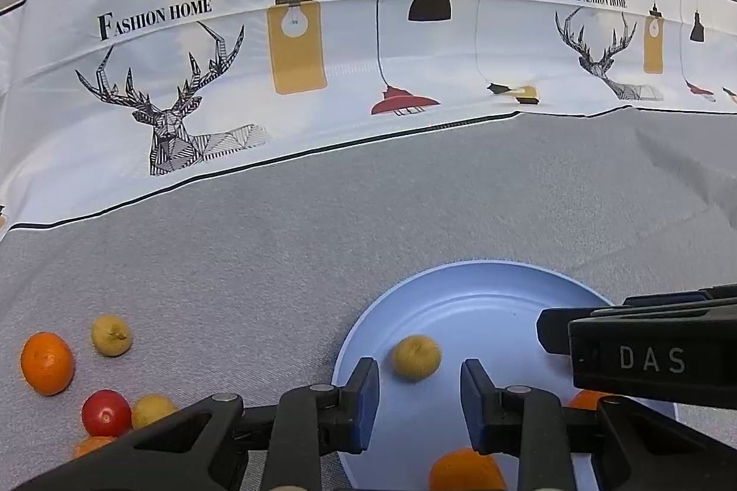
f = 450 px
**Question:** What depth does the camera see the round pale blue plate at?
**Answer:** 28.8 centimetres

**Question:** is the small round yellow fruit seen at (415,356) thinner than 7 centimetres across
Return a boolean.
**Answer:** true

